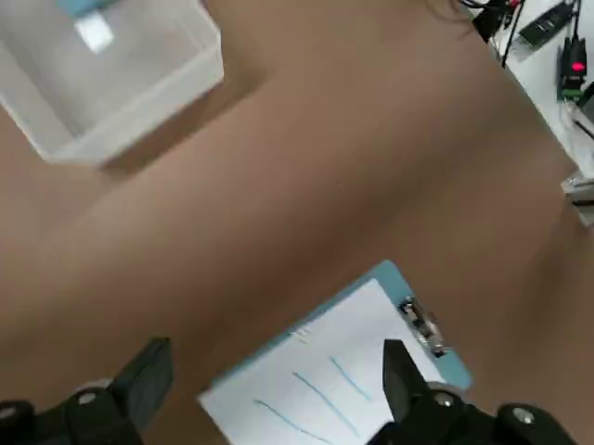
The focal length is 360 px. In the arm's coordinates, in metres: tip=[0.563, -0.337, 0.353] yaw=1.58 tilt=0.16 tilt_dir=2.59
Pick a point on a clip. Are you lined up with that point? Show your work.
Clip: pixel (421, 327)
Where the gripper would land: (275, 265)
Gap right in the picture ≈ 0.209 m
Gap up in the picture ≈ -0.090 m
Picture right, in the arm's axes = (cos(yaw), sin(yaw)) = (cos(1.58), sin(1.58)) = (-0.009, 1.000)
Picture up, in the arm's axes = (-sin(yaw), cos(yaw)) = (-1.000, -0.009)
Move = gap right × picture right + gap up × picture up = 0.209 × (-0.009, 1.000) + (-0.090) × (-1.000, -0.009) = (0.088, 0.210) m
Target = tip + move = (0.563, -0.337) + (0.088, 0.210) = (0.651, -0.127) m
Distance to move = √(0.088² + 0.210²) = 0.228 m
Lined up (within 0.02 m)? 0.228 ≥ 0.02, so no
